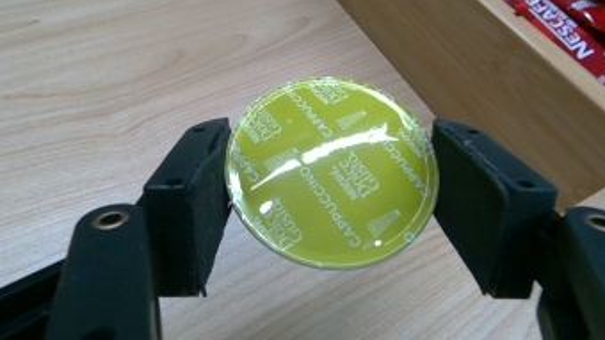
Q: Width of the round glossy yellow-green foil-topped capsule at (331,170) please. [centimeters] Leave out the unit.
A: 4.5
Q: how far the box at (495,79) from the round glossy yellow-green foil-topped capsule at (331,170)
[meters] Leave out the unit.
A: 0.145
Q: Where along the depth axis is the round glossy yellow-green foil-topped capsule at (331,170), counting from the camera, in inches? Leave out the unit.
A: 3.2
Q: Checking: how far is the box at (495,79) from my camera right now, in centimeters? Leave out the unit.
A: 18.9
